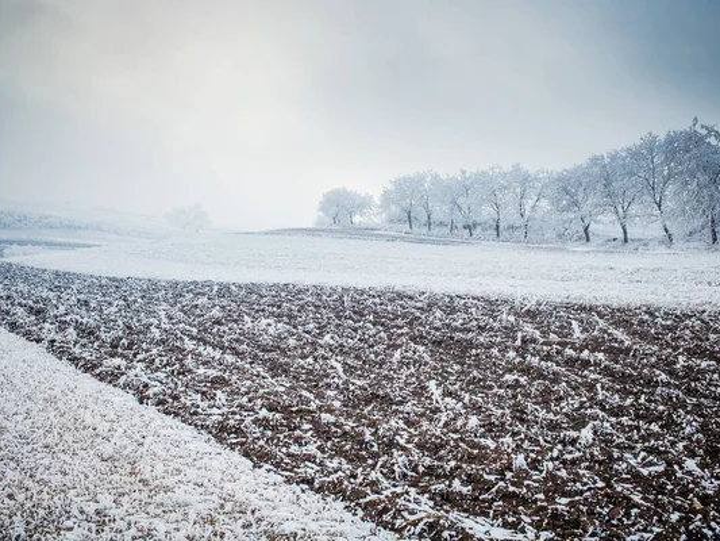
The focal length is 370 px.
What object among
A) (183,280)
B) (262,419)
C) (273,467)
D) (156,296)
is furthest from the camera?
(183,280)

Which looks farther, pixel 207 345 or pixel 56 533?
pixel 207 345

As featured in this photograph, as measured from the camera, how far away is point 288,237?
59.5 meters

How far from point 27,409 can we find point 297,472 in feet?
24.2

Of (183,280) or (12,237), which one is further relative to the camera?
(12,237)

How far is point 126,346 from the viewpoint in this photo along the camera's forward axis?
46.2ft

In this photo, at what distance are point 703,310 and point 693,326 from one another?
274cm

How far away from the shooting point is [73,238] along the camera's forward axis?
254 feet

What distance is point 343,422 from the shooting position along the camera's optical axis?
898 centimetres

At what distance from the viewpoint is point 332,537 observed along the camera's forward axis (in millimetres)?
5719

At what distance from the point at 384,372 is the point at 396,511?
18.9 ft

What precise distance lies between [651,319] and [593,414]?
912 centimetres

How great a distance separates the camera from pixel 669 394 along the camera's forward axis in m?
9.50

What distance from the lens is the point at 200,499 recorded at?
6.43 meters

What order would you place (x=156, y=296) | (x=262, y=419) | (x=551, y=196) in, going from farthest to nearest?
(x=551, y=196) → (x=156, y=296) → (x=262, y=419)

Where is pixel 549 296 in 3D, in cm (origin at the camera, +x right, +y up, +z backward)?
(1008, -142, -1906)

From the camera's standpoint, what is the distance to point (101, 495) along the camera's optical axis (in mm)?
6441

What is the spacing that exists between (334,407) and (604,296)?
16.3m

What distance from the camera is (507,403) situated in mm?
9632

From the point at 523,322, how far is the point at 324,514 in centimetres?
1231

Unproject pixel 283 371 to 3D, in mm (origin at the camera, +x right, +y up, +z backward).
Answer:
(-2503, -3308, -12066)

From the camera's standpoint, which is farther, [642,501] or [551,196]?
[551,196]

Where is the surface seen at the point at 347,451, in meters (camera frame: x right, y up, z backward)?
(-0.25, -3.87, -7.83)
